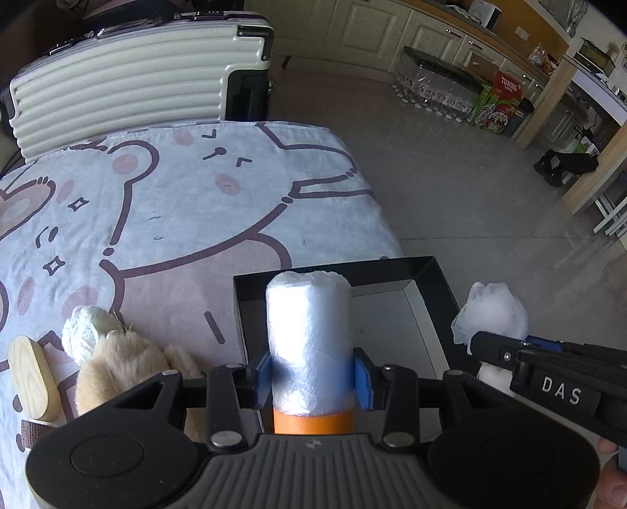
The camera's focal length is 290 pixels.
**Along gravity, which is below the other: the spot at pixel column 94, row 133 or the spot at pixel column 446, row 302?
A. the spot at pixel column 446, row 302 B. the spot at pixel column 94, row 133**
B

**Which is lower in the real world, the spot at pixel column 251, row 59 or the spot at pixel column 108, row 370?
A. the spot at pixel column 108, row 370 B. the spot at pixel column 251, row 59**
A

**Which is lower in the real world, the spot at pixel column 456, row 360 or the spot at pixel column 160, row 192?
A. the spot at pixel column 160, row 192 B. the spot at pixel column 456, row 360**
A

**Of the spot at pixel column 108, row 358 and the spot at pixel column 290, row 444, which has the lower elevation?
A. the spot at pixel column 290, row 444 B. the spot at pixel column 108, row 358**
B

